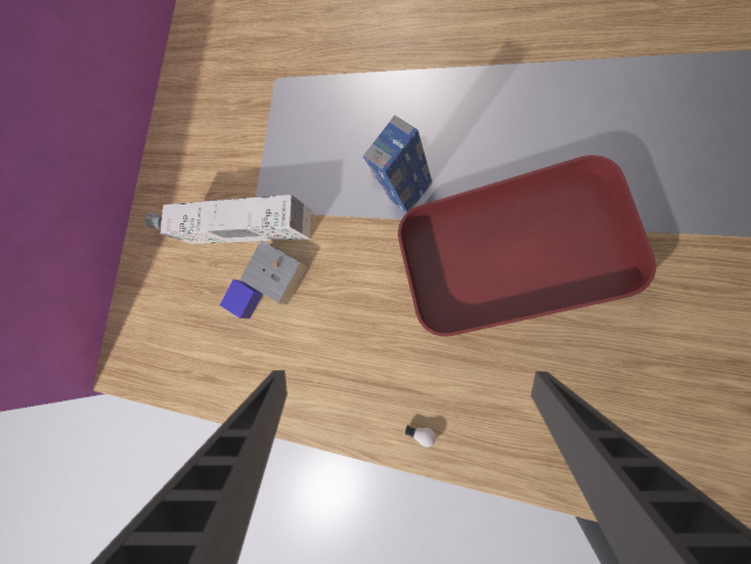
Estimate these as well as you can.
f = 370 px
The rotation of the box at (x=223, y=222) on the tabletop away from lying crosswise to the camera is 1 degree.
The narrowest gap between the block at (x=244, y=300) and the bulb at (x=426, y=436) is 286 millimetres.
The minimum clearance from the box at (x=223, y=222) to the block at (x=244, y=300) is 64 millimetres.
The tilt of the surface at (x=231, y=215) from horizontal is 0 degrees.
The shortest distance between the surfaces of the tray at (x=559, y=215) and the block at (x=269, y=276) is 150 millimetres.
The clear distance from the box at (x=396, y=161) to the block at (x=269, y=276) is 158 millimetres.
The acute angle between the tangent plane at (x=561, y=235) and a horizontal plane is 0 degrees.
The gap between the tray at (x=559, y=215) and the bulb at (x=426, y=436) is 120 millimetres.
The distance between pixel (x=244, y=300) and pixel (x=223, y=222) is 117 millimetres.
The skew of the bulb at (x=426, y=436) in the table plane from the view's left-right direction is 16 degrees.
